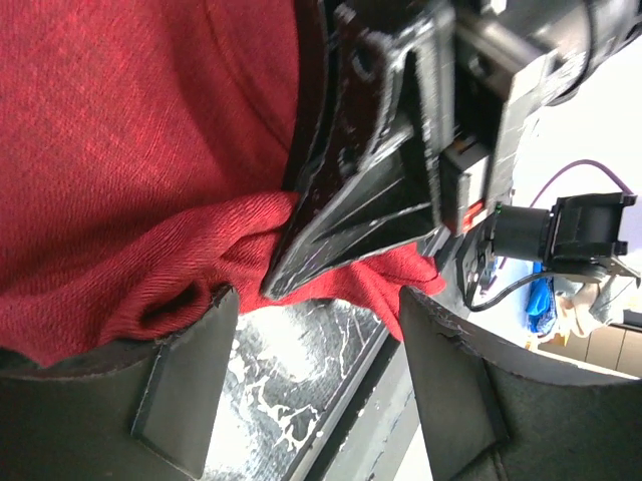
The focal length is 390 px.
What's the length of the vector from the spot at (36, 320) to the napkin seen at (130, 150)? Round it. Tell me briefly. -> Roughly 6cm in a straight line.
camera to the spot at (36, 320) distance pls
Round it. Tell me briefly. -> Roughly 10cm from the viewpoint.
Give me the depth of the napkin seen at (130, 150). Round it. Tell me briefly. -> It's 12cm away.
